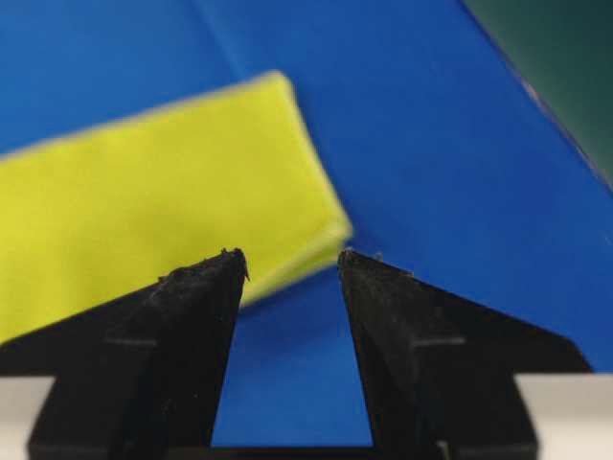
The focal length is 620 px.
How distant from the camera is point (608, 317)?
1.106 feet

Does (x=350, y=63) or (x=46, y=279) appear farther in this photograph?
(x=350, y=63)

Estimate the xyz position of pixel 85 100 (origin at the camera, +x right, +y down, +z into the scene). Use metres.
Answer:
(-0.142, -0.091, 0.409)

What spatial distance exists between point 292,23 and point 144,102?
0.400ft

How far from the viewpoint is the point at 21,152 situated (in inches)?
14.79

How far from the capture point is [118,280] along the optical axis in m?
0.334

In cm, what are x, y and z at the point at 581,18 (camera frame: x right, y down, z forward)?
(20.2, -15.9, 44.9)

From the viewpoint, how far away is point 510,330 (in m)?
0.092

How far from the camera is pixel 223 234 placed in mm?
355

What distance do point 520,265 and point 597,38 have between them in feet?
0.658

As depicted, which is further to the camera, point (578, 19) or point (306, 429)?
point (578, 19)

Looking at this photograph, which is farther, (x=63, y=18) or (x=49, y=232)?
(x=63, y=18)

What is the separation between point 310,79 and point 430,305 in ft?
1.108

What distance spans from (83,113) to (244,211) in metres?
0.132

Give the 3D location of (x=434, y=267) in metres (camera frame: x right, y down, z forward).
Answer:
(0.074, 0.016, 0.349)

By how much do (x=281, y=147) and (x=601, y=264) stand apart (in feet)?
0.653

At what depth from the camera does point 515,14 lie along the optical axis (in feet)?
1.487

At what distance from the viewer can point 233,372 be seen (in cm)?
32.0

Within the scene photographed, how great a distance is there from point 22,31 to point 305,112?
0.696 ft

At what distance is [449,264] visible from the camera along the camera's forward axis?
35.1 centimetres

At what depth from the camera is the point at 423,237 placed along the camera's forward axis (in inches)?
14.13
